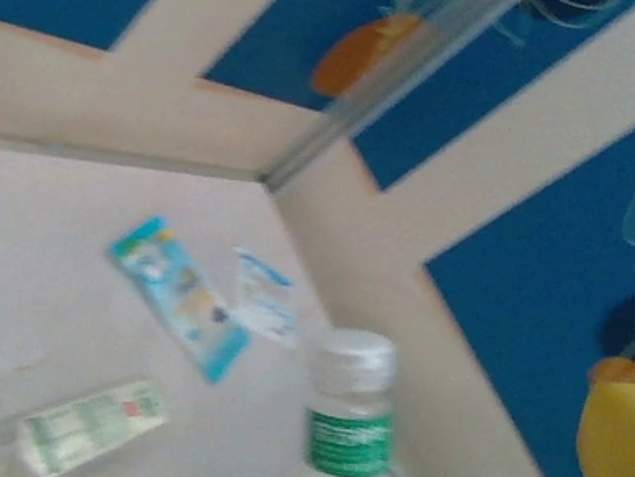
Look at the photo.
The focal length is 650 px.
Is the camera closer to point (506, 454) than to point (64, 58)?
no
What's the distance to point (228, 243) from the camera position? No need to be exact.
799 millimeters
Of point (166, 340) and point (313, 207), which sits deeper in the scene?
point (313, 207)
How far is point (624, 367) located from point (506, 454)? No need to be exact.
172 millimeters
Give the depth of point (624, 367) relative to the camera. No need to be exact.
744 millimeters
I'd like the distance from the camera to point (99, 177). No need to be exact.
688 millimeters
